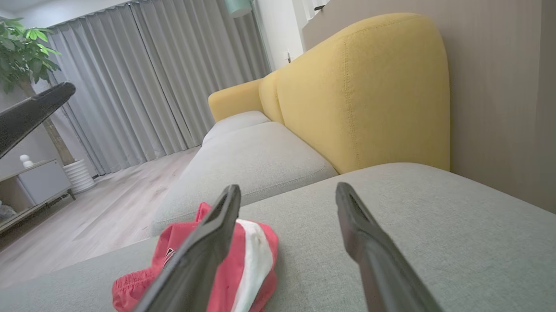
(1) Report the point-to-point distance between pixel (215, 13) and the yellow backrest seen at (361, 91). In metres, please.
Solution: Around 3.40 m.
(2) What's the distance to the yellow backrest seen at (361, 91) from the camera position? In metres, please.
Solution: It's 0.58 m away.
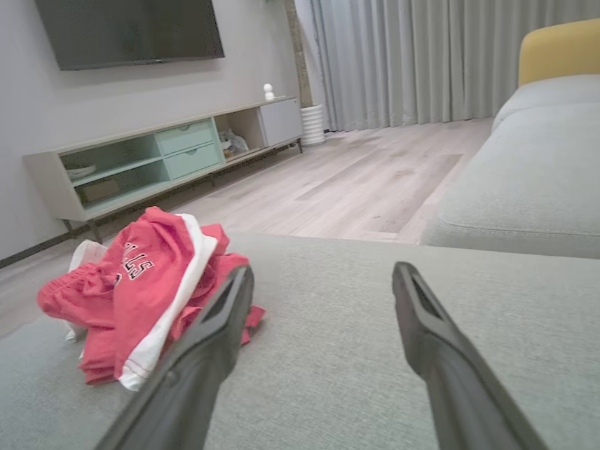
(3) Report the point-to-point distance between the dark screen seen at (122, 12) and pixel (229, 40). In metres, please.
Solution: Around 0.93 m.
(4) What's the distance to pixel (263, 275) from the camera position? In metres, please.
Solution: It's 0.40 m away.
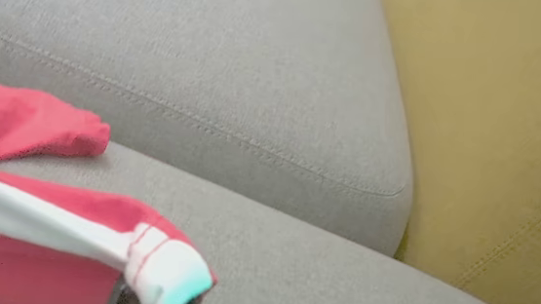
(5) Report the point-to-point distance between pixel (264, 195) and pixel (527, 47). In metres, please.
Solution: Around 0.28 m.
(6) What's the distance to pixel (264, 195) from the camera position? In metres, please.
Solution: It's 0.45 m away.
